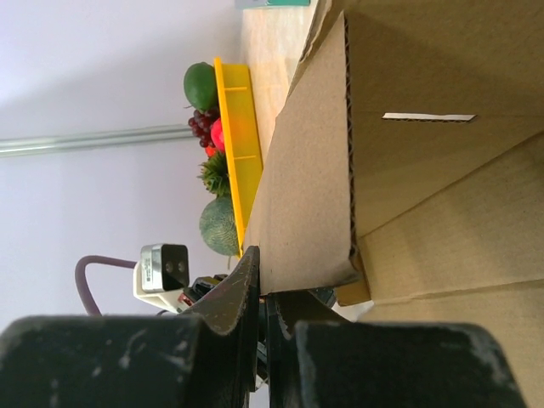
Hey, is the box at <414, 212> within 2 inches of your fingertips right now? (Y/N)
Answer: N.
